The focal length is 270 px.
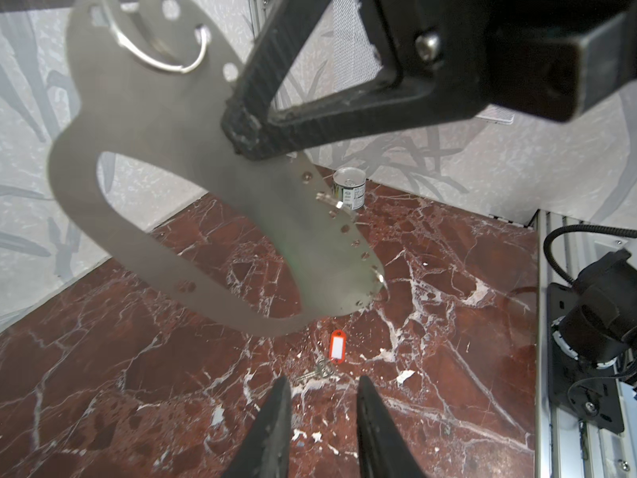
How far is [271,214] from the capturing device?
0.11 metres

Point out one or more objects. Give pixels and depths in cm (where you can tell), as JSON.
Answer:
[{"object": "keyring", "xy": [337, 347]}, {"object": "can", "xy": [348, 192], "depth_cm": 57.6}]

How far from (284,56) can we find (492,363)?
0.44m

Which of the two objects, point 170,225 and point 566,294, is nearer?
point 566,294

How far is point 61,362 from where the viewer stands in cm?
38.7

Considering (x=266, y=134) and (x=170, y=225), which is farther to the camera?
(x=170, y=225)

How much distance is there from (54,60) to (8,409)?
45.9 cm

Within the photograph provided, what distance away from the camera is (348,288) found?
14.4cm

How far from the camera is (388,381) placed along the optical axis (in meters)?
0.35

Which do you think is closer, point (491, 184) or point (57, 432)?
point (57, 432)

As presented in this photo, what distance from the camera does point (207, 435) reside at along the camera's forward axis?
1.049 ft

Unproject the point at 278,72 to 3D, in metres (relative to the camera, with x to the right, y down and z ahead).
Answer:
(-0.011, -0.044, 0.075)

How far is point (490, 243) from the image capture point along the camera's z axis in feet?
1.72

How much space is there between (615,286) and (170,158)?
0.43 meters

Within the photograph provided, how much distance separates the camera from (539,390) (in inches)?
13.39

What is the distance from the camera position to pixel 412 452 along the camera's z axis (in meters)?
0.30

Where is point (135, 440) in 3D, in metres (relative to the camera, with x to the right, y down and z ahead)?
(-0.216, 0.221, 0.320)

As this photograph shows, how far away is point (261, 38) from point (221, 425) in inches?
14.91
